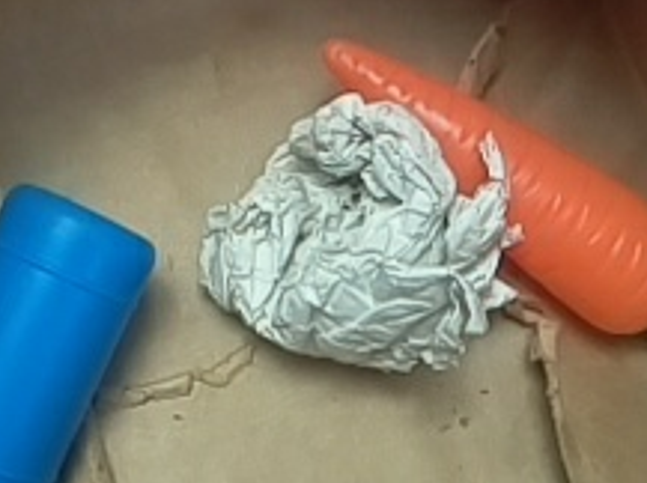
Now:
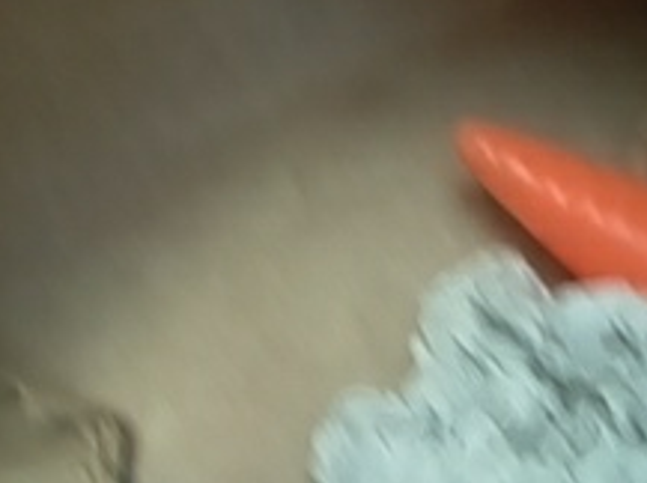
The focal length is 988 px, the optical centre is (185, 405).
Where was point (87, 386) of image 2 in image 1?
hidden
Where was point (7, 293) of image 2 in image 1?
out of view
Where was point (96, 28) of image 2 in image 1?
out of view
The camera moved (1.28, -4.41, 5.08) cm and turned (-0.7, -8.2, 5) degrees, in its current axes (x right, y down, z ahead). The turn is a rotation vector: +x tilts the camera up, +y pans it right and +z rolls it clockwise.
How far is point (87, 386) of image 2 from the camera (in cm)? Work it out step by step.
In image 1: hidden, so can't triangulate
Depth by eye ≈ 18.3 cm
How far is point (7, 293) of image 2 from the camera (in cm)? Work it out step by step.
In image 1: out of view, so can't triangulate
Depth by eye ≈ 18.2 cm
